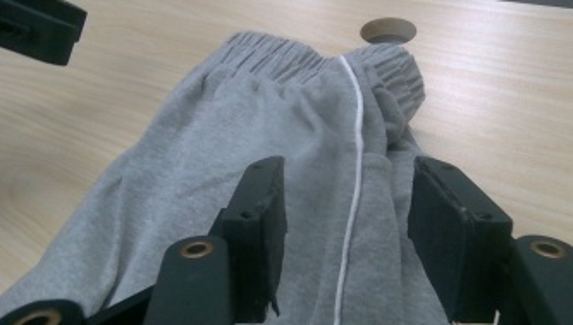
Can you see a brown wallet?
no
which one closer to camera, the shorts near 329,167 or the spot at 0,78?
the shorts near 329,167
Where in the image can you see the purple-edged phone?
no purple-edged phone visible
